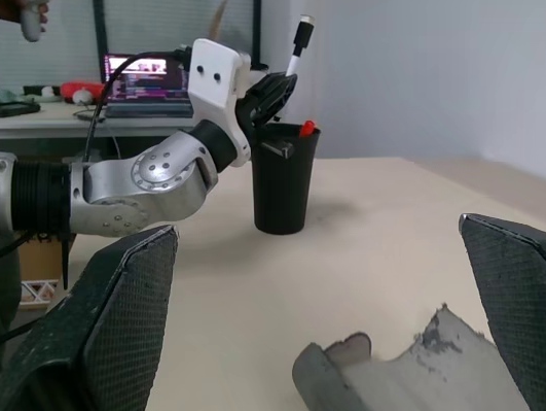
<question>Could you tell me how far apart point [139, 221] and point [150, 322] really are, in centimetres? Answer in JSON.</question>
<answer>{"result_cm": 28.0}</answer>
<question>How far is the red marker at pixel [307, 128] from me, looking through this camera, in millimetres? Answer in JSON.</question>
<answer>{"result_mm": 425}</answer>
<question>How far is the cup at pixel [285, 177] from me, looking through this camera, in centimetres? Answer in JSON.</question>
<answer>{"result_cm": 44.0}</answer>
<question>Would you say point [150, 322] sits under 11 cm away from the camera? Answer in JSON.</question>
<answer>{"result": true}</answer>
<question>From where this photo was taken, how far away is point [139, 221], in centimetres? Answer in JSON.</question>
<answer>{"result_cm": 34.5}</answer>
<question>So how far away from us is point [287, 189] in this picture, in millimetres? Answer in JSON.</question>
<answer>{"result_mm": 448}</answer>
